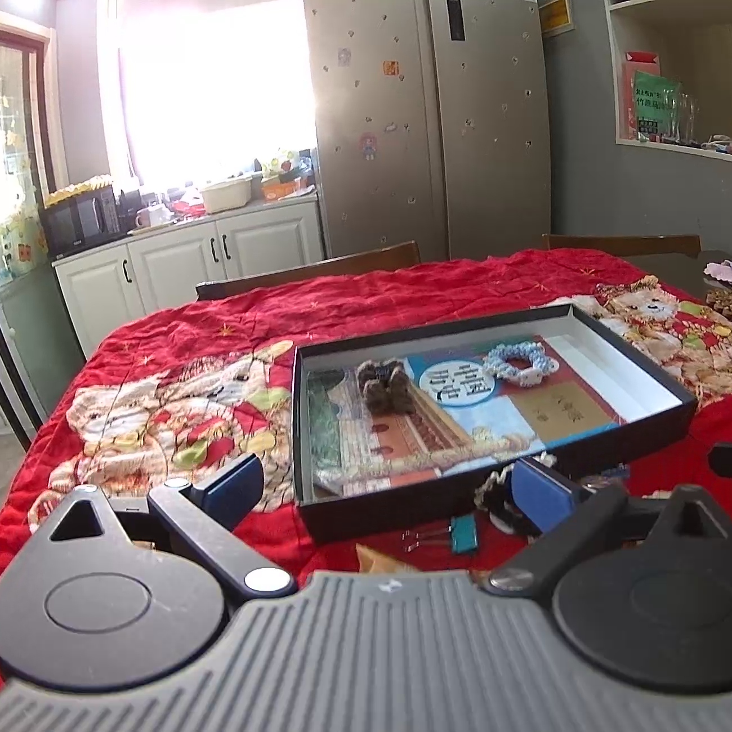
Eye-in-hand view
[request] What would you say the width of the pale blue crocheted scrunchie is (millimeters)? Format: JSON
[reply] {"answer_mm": 68}
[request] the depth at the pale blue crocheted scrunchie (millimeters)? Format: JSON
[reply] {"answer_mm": 399}
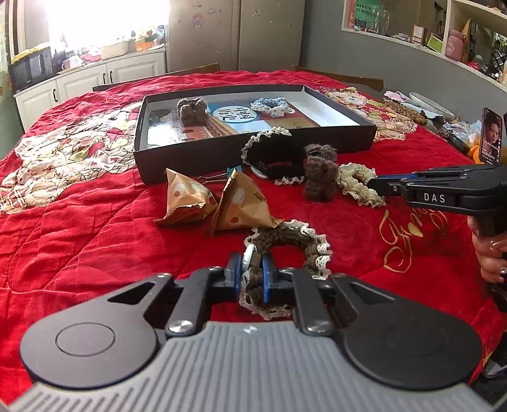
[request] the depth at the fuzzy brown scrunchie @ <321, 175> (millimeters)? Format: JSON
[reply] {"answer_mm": 211}
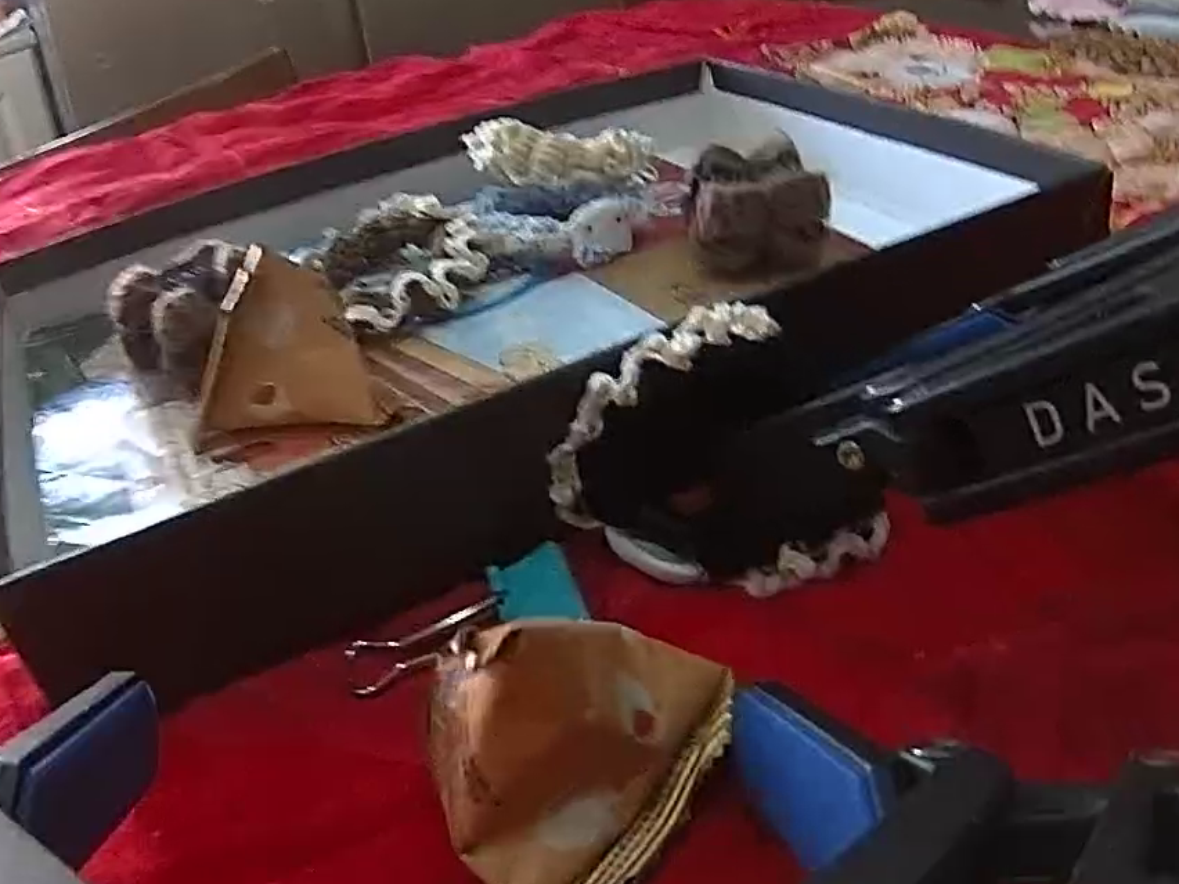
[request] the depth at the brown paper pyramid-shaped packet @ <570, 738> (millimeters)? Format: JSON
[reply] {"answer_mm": 134}
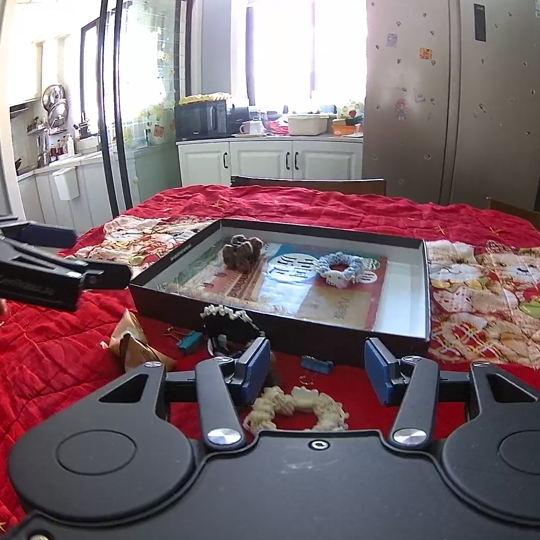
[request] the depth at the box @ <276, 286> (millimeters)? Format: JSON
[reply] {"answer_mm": 374}
